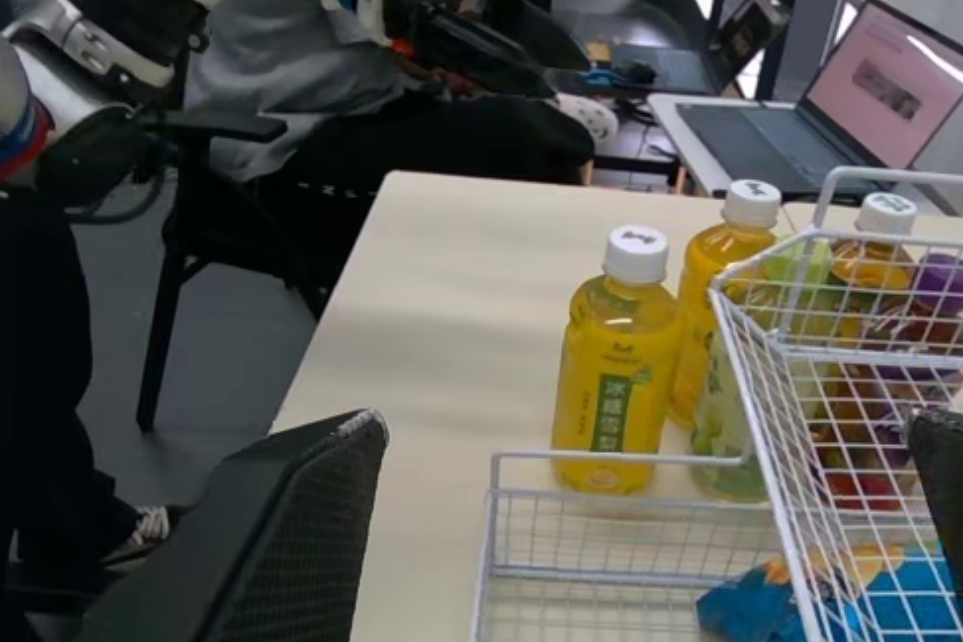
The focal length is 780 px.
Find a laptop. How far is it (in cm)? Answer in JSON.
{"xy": [894, 80], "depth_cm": 106.5}
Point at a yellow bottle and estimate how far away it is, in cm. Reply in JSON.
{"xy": [621, 338], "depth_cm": 35.8}
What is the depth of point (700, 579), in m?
0.379
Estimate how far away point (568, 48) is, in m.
0.435
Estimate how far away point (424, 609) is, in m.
0.352
